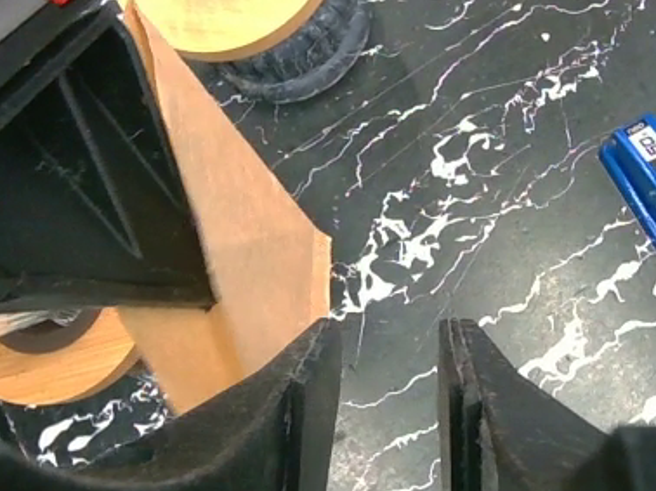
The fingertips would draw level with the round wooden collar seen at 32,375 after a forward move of 0.055 m.
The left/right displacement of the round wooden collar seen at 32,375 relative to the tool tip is 0.148 m left.
